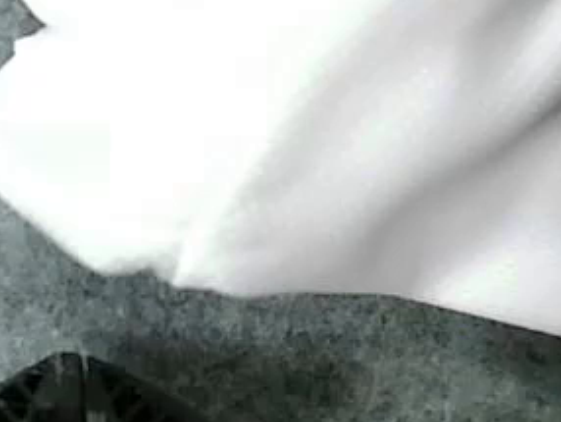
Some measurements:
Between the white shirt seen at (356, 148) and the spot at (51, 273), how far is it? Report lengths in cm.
About 5.0 cm, straight-line.
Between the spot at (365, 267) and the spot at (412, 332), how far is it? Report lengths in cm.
About 1.5 cm, straight-line.
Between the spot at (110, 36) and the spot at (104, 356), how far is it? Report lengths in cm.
About 5.0 cm, straight-line.
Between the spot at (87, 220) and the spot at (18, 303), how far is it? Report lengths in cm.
About 1.9 cm, straight-line.
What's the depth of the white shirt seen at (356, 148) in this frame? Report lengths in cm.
That's 13.4 cm.
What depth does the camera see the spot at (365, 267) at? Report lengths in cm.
It's 13.6 cm away.
